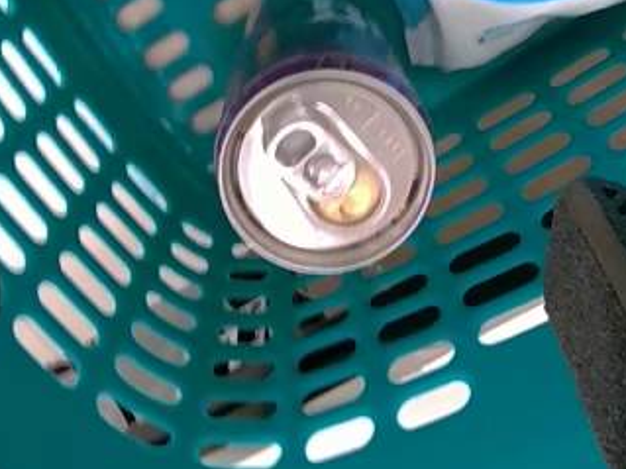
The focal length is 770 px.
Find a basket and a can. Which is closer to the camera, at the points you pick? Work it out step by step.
Basket: at (208, 432), depth ≈ 23.8 cm
Can: at (326, 159), depth ≈ 18.8 cm
Compare the depths: 18.8 < 23.8
Answer: can
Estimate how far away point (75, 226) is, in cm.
26.7
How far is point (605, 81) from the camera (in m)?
0.287
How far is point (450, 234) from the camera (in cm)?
27.2
